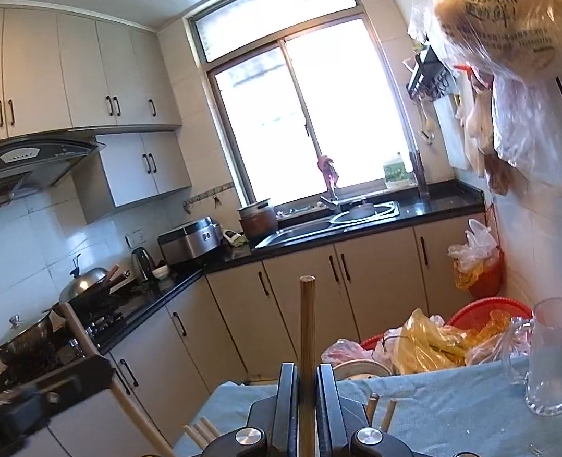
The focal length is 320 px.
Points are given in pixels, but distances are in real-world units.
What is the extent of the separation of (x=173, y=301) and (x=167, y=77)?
1611 millimetres

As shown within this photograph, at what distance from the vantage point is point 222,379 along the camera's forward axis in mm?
1572

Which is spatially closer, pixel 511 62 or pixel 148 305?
pixel 511 62

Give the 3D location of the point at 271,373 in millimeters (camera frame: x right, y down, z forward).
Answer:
(-61, 849, 1749)

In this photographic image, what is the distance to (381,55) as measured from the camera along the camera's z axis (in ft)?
5.50

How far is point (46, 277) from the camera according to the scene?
130.4 centimetres

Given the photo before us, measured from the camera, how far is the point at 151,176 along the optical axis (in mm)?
1852

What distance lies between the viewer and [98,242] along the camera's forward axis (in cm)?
169.1

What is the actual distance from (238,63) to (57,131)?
1312mm

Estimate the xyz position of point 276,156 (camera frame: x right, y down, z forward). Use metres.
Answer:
(-0.033, -0.486, 2.115)

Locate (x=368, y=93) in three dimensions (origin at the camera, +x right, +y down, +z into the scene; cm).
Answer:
(51.5, -85.9, 181.5)

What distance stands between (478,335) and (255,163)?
176.6 cm

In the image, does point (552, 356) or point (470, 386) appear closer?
point (552, 356)

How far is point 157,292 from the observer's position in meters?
1.48

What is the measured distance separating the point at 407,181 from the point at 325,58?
948 millimetres

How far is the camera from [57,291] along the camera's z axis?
4.403 ft

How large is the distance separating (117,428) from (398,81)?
86.13 inches

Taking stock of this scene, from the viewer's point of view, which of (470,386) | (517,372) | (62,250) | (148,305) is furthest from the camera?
(62,250)

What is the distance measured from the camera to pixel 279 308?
1605 mm

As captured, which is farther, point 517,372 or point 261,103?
point 261,103

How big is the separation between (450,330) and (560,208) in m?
0.46

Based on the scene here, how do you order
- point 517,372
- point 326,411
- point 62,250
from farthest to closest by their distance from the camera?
point 62,250 > point 517,372 > point 326,411

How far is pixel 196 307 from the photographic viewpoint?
1559mm
